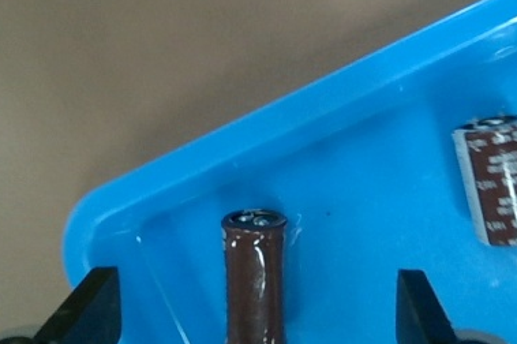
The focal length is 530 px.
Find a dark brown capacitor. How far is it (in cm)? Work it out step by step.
Location: (251, 232)
Edges: (227, 285), (281, 285)
Size in pixels = 281 − 227 = 54 px
True size ≈ 2.3 cm
Distance = focal length × true size / size in pixels = 530 × 2.3 / 54 = 22.6 cm
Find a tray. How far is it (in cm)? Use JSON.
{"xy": [351, 154], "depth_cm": 23.5}
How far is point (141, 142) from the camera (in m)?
0.263
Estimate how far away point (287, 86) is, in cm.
24.3
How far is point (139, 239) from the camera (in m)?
0.260
